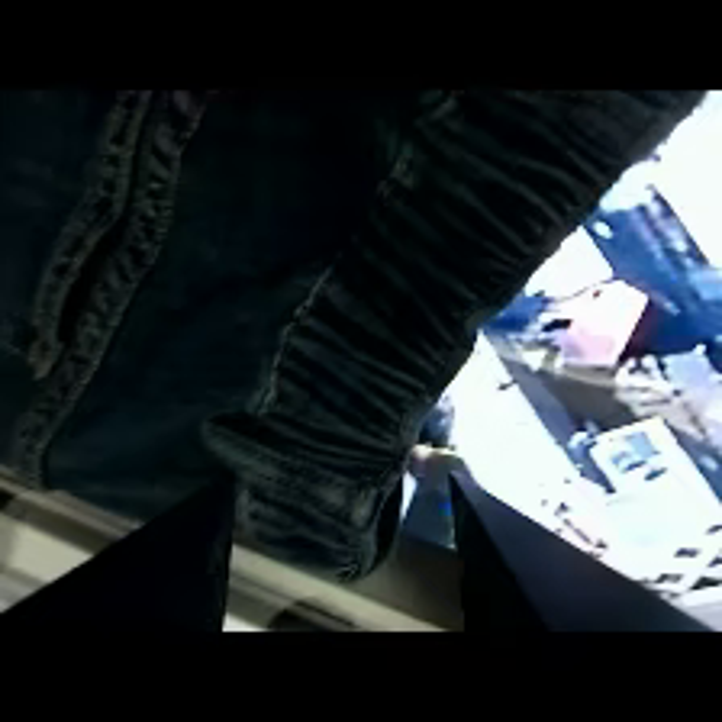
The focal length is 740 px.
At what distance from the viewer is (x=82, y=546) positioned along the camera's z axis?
310 millimetres

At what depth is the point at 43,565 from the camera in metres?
0.33

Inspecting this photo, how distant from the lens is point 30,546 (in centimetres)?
32.3
